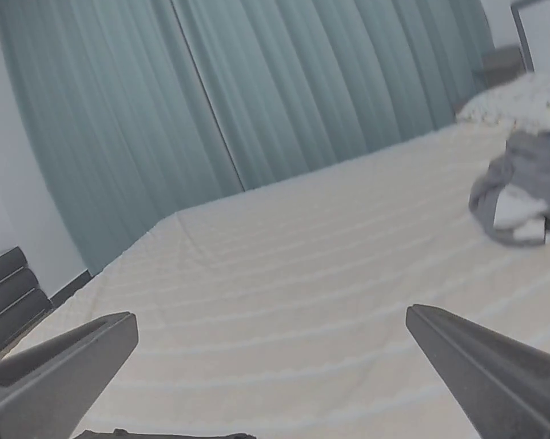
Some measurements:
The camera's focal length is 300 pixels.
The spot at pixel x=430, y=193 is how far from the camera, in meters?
~0.724 meters.
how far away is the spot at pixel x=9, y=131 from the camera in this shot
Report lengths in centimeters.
~173.7 centimeters.
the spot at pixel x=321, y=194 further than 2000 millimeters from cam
No.
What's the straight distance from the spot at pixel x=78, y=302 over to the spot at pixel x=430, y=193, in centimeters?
~108.2 centimeters.
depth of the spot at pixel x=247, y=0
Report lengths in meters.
~1.358 meters.
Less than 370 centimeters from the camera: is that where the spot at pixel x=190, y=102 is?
Yes.
